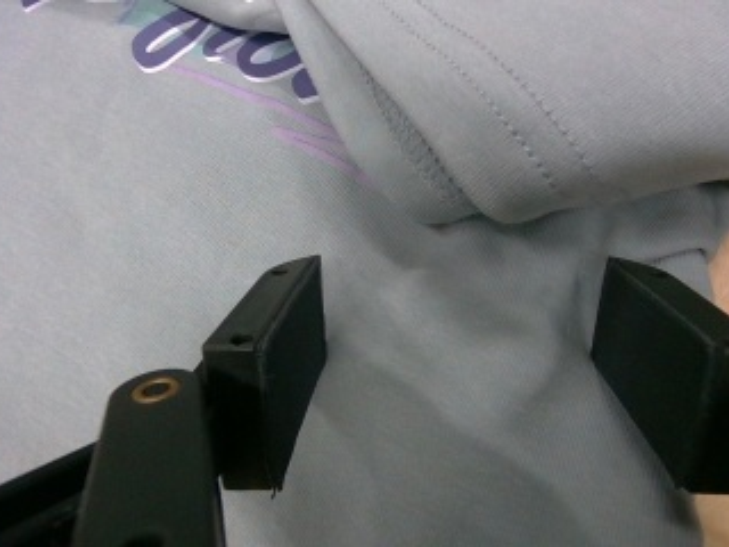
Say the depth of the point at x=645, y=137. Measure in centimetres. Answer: About 8 cm.
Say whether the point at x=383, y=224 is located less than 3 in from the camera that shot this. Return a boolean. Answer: False
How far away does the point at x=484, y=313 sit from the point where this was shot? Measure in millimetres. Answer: About 103 mm.
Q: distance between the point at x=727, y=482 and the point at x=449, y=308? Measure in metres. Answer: About 0.06 m.
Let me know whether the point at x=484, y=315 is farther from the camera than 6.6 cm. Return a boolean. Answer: True
